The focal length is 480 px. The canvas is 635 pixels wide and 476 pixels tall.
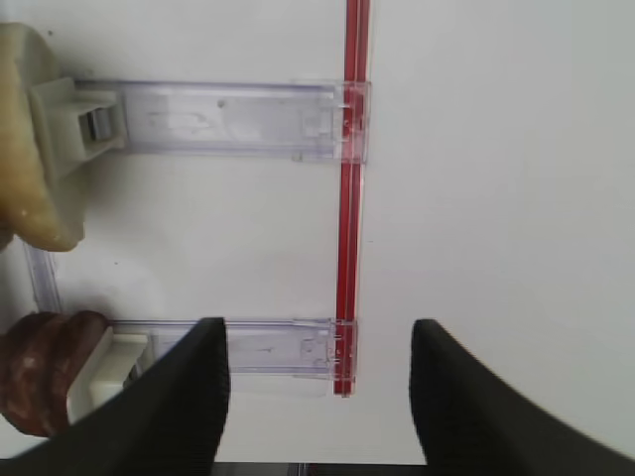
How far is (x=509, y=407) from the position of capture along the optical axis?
0.079 metres

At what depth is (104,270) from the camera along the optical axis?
263mm

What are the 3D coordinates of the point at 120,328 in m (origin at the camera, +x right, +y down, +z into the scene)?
(-0.112, 0.059, 0.273)

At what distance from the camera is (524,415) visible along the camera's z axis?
0.077 meters

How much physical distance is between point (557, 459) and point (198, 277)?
0.224m

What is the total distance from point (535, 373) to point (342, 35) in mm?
223

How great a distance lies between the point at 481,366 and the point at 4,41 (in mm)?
178

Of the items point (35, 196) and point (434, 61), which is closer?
point (35, 196)

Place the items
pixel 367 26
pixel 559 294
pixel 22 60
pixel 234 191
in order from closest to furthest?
pixel 22 60, pixel 367 26, pixel 234 191, pixel 559 294

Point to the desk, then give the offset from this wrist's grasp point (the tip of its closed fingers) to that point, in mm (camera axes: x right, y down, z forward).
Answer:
(496,198), offset (91, -45, 130)

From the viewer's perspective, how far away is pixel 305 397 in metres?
0.297

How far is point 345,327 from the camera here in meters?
0.278

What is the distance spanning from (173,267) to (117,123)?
81mm

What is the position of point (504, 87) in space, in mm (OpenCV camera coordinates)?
(86, -63, 229)

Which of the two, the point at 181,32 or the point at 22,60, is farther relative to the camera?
the point at 181,32

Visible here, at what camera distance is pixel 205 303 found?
0.272 metres

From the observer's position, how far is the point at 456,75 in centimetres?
22.6

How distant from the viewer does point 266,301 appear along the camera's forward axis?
27.2 centimetres
